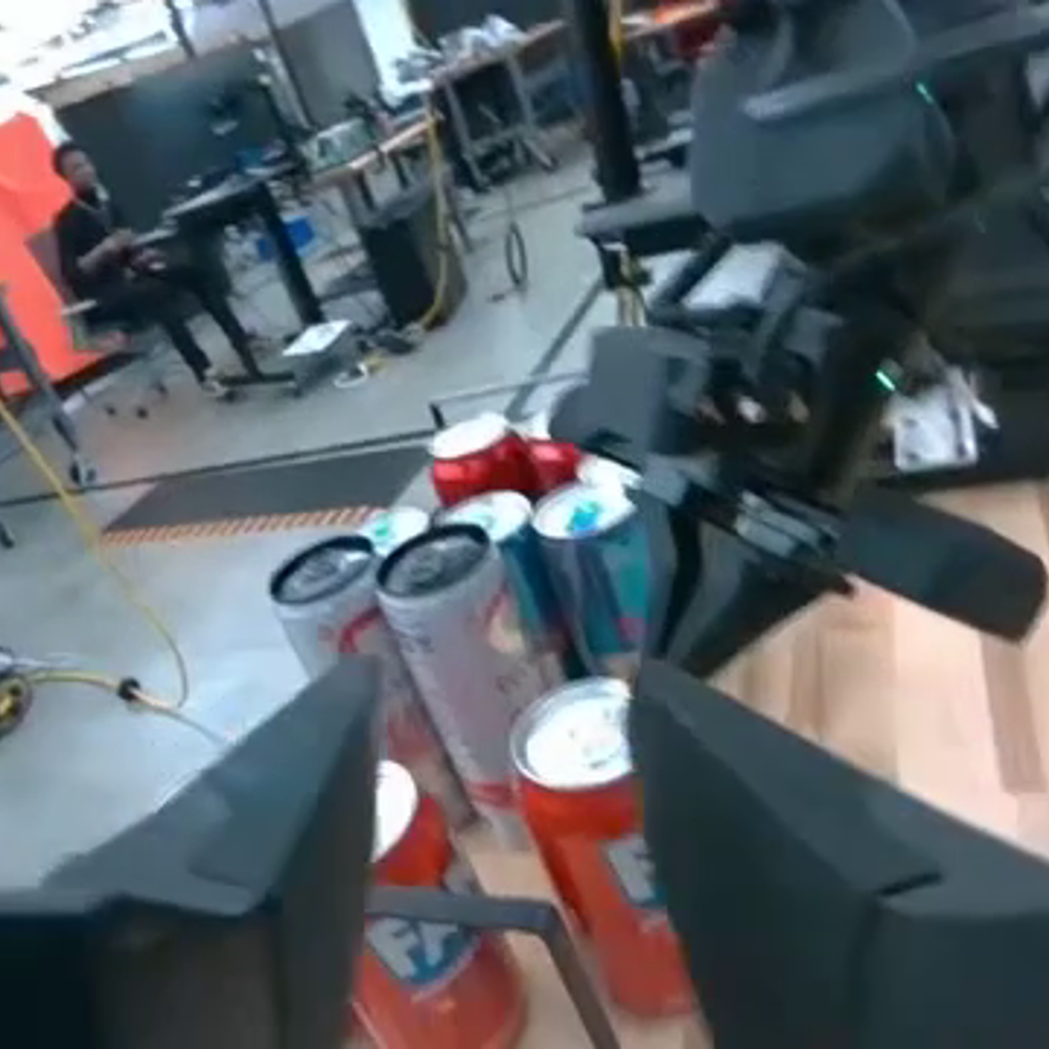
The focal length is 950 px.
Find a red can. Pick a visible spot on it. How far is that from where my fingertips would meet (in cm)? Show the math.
Where the fingertips would meet: at (506, 697), depth ≈ 11.0 cm
Red can: at (479, 450), depth ≈ 59.0 cm
Ahead = object depth - fingertip depth = 59.0 - 11.0 = 48.0 cm
Right of the fingertips ≈ 2.8 cm
Down from the fingertips ≈ -7.1 cm
Straight-line distance = √(ahead² + right² + down²) = √(48.0² + 2.8² + (-7.1)²) = 48.6 cm
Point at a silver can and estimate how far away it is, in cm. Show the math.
Position in the image: (447, 598)
Edge pixels: (426, 709), (537, 659)
Span in the image = √((537 - 426)² + (709 - 659)²) = 122 px
Physical span ≈ 5.5 cm
Distance = focal length · physical span / span in the image = 950 · 5.5 / 122 = 42.8 cm
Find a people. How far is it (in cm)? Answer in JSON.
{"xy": [123, 278], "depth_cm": 446.2}
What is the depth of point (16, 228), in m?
4.904
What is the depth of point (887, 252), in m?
0.288
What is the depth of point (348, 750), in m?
0.081
